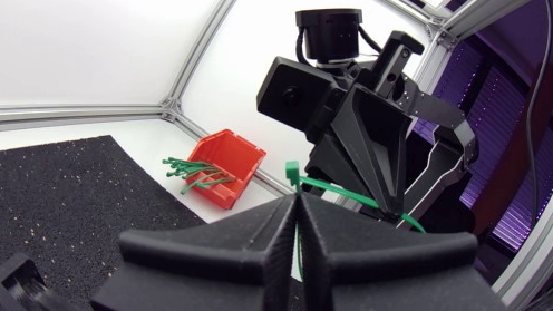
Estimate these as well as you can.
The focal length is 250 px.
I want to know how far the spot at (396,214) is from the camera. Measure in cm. 10.2
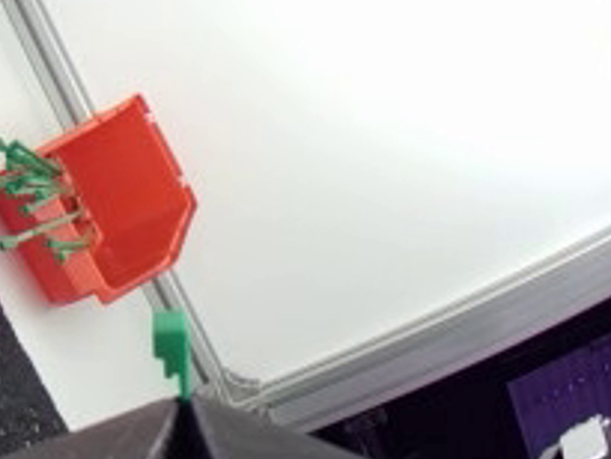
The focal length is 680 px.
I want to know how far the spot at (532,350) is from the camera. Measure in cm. 256.4
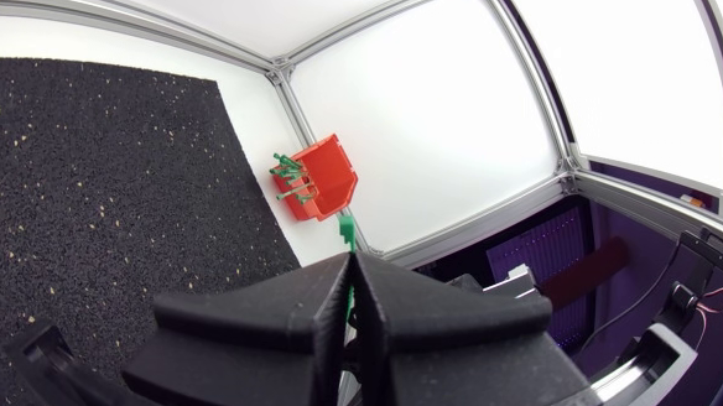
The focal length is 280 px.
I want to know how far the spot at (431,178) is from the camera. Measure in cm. 83.7
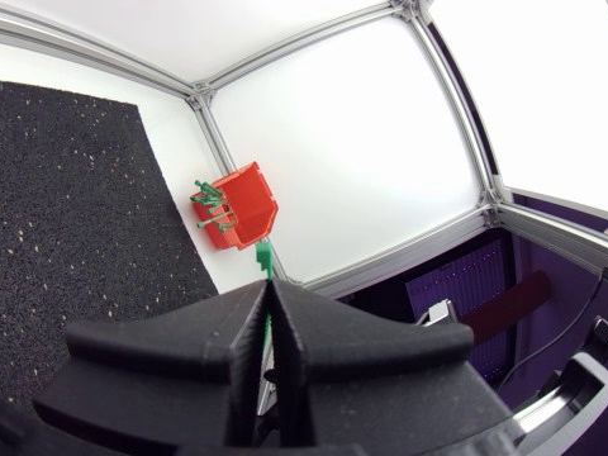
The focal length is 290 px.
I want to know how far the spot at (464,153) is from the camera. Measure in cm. 79.7
